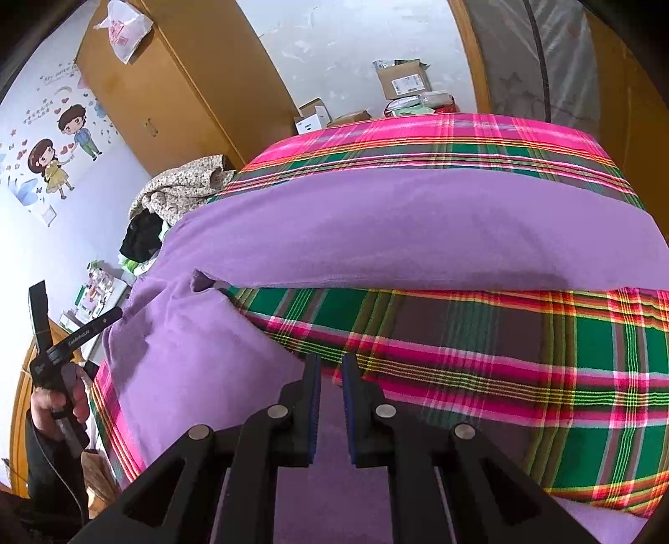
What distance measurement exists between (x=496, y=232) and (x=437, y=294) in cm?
7.7

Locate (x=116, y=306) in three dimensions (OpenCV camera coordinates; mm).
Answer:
(-305, 18, 268)

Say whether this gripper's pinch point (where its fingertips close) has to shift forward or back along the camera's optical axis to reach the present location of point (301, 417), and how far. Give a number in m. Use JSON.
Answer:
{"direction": "back", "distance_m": 0.050}

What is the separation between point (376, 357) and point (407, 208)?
0.14 meters

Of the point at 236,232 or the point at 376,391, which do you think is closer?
the point at 376,391

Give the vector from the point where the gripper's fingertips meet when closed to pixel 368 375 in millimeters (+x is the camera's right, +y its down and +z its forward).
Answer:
(22, 16, 30)

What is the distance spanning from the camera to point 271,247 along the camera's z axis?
25.5 centimetres

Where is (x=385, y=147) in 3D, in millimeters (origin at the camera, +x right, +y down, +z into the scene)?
(83, -228, 347)

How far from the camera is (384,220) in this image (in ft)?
0.73

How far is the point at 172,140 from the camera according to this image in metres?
0.91

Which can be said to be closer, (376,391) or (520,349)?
(376,391)

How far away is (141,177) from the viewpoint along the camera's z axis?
3.845 feet

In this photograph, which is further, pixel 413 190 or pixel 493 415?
pixel 413 190

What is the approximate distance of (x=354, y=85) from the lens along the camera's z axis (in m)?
0.96

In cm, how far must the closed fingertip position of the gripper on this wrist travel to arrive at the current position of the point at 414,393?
5.4

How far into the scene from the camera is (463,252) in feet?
0.58

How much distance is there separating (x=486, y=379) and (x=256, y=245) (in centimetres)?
25.0

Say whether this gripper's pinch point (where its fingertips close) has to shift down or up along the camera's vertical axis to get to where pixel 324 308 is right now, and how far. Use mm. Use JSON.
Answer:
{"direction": "up", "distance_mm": 25}

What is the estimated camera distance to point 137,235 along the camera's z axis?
0.78 meters

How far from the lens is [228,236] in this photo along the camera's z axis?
321 millimetres

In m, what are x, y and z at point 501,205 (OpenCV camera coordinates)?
(0.152, -0.079, 0.184)

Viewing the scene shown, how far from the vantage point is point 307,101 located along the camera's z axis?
112.2 centimetres

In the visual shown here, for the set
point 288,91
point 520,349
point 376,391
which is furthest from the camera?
point 288,91

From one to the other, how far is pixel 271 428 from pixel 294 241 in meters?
0.20

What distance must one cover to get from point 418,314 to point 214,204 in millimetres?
402

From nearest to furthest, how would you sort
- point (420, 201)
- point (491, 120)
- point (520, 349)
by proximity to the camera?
point (520, 349)
point (420, 201)
point (491, 120)

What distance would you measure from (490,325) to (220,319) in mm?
222
